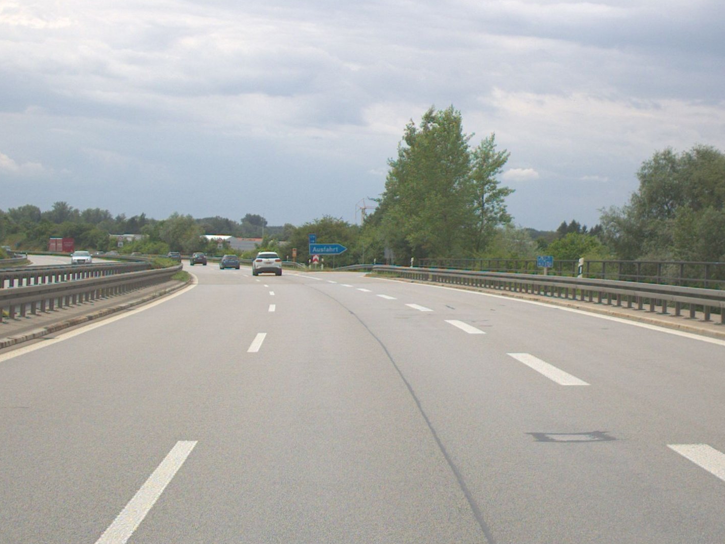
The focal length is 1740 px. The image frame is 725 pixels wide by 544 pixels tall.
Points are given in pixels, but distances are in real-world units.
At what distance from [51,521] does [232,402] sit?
24.8 feet

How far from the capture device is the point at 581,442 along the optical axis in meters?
13.7

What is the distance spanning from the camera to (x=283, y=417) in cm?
1587

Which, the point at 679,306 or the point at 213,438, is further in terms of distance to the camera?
the point at 679,306

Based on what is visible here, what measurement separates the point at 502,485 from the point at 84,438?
4314 mm

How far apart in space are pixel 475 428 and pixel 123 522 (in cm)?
558

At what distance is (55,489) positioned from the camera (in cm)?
1110

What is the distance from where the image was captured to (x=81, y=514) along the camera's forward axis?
10071 mm

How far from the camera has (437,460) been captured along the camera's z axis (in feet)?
41.6

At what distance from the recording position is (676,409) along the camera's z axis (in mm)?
16330

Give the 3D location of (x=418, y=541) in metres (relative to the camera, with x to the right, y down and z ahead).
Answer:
(0.29, 1.40, 9.08)

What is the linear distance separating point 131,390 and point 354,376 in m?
3.23

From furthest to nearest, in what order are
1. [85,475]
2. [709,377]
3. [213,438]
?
[709,377]
[213,438]
[85,475]

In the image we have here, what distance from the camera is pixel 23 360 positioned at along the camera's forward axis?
945 inches

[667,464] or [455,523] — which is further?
[667,464]

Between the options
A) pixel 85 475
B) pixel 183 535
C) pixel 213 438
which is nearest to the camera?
pixel 183 535

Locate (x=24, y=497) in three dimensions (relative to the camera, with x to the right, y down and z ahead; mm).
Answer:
(-2095, 1388, 10784)

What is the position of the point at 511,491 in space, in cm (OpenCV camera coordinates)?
(94, 137, 1098)

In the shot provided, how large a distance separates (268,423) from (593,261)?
32512mm

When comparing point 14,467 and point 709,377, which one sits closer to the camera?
point 14,467

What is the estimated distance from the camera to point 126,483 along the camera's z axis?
11402mm

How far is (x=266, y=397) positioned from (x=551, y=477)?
22.3 ft

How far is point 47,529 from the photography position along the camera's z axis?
950 centimetres
